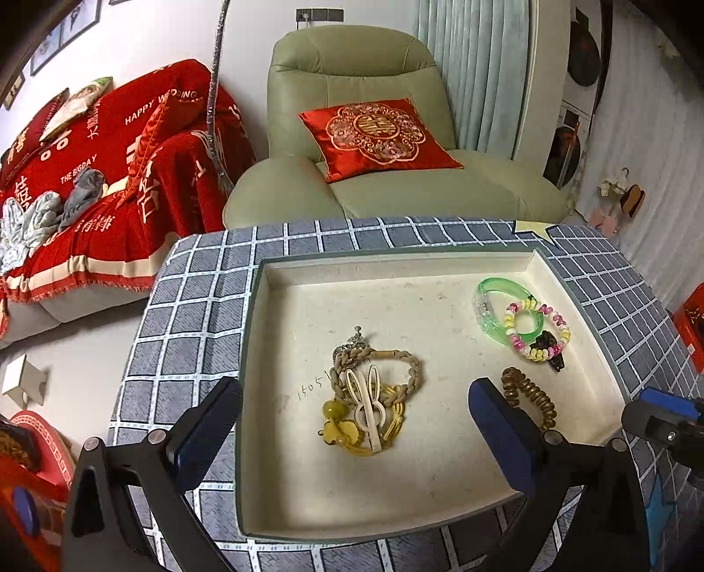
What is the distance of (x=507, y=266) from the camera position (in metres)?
0.266

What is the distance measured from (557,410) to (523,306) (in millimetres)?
98

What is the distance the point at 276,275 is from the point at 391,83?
1.071 m

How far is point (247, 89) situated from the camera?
3.278ft

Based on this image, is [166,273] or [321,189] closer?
[166,273]

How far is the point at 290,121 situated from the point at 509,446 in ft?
3.498

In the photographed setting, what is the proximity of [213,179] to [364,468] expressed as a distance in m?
0.721

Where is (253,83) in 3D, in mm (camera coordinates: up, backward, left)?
(1119, -989, 523)

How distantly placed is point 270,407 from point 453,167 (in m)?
0.821

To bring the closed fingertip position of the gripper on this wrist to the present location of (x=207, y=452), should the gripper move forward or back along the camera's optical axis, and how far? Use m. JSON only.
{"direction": "back", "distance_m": 0.059}

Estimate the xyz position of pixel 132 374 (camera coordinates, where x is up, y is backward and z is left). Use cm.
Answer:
(-6.4, -17.2, 19.5)

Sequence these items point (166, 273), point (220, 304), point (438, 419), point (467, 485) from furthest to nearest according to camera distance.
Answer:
point (166, 273) > point (220, 304) > point (438, 419) > point (467, 485)

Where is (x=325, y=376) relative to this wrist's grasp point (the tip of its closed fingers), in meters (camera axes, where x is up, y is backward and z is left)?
(-0.019, -0.058, 0.021)

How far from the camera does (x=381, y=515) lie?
0.407 feet

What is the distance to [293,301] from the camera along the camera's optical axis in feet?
0.778

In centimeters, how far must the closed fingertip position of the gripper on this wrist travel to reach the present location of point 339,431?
5.1

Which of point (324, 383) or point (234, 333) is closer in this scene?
point (324, 383)

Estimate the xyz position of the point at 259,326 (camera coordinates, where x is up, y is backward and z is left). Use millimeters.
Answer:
(-19, -196, 73)

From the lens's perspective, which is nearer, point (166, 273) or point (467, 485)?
point (467, 485)

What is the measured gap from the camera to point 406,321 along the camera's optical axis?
22.3 centimetres

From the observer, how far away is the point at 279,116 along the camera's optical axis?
822mm

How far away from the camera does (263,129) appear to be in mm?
1174

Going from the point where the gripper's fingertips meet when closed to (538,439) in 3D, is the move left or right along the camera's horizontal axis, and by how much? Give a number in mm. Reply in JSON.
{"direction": "right", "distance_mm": 58}

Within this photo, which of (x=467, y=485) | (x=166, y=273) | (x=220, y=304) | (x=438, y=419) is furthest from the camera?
(x=166, y=273)

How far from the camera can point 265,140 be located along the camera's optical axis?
4.012ft

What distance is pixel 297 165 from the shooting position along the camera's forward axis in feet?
2.240

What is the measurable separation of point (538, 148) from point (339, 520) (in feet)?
4.705
